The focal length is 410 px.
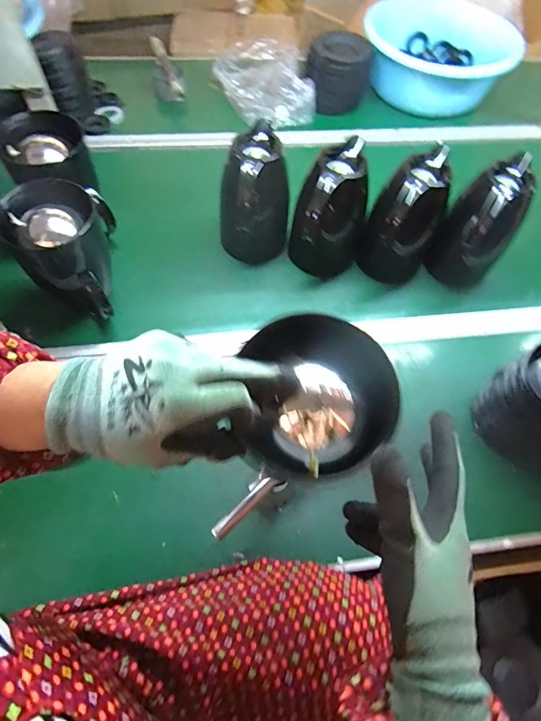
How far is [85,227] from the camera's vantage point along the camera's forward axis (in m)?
0.548

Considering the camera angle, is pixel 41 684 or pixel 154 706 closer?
pixel 41 684

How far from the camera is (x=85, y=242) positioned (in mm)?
585

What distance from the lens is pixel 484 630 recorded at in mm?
558

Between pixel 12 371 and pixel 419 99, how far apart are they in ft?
3.822

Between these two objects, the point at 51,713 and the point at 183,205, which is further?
the point at 183,205

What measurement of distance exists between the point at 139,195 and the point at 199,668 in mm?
868

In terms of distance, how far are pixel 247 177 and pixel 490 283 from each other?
54.5 centimetres

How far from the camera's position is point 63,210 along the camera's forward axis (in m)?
0.594

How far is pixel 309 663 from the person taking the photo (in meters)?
0.376

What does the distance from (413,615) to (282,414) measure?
0.155 metres

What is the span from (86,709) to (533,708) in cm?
59.8

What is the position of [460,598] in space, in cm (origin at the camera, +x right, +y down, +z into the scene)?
(11.7, 14.6, 24.9)

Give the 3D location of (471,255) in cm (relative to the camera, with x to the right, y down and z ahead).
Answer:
(35.2, -18.4, 71.3)

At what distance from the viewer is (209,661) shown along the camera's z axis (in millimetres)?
360

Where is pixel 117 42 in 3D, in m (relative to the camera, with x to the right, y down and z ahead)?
(-0.540, -1.121, 1.431)

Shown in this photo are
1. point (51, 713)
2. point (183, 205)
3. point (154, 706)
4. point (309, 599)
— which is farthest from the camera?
point (183, 205)

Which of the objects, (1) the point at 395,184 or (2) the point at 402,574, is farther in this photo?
(1) the point at 395,184

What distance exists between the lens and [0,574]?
500 millimetres

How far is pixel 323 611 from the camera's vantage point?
1.320ft

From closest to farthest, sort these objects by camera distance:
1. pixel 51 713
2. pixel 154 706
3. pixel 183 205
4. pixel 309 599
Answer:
pixel 51 713, pixel 154 706, pixel 309 599, pixel 183 205

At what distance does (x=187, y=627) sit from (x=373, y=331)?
50.7 cm

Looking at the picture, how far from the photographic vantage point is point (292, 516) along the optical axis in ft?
1.839
